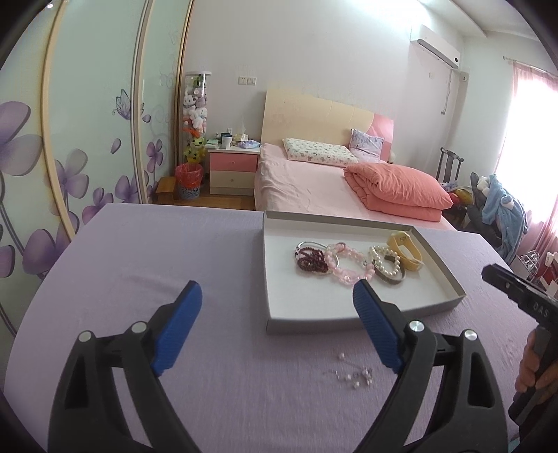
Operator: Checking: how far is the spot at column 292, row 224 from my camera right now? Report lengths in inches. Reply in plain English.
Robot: The spot at column 292, row 224 sits 14.7 in from the camera.
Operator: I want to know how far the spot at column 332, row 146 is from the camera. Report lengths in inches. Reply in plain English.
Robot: The camera is separated from the spot at column 332, row 146 by 77.1 in.
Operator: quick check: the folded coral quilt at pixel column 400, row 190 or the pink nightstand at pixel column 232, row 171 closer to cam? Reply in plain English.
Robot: Of the folded coral quilt at pixel column 400, row 190 and the pink nightstand at pixel column 232, row 171, nearest the camera position is the folded coral quilt.
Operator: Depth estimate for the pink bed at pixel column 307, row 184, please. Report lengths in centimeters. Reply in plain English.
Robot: From the viewpoint of this photo, the pink bed at pixel column 307, row 184 is 137.2 cm away.
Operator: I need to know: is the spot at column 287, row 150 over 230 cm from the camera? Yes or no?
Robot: no
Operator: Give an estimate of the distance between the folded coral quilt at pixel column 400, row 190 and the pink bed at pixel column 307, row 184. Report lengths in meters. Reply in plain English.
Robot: Taking depth into account, the folded coral quilt at pixel column 400, row 190 and the pink bed at pixel column 307, row 184 are 0.601 m apart.
